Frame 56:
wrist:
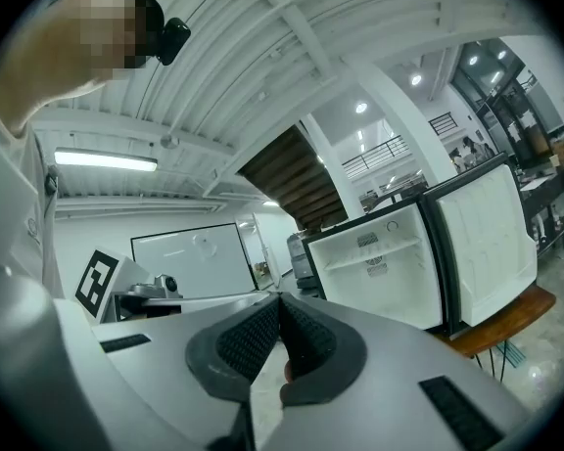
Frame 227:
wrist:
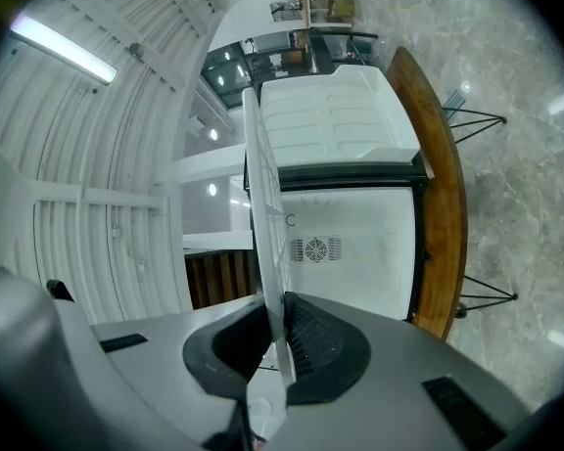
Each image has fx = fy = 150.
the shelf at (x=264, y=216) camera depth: 0.10 m
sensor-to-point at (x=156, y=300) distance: 1.42 m
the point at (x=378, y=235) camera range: 0.51 m
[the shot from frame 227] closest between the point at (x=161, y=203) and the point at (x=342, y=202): The point at (x=342, y=202)
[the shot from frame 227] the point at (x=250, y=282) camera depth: 2.63 m
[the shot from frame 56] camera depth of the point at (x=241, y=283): 1.67 m
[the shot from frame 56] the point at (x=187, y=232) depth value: 1.43 m
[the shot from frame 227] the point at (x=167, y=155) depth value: 1.48 m
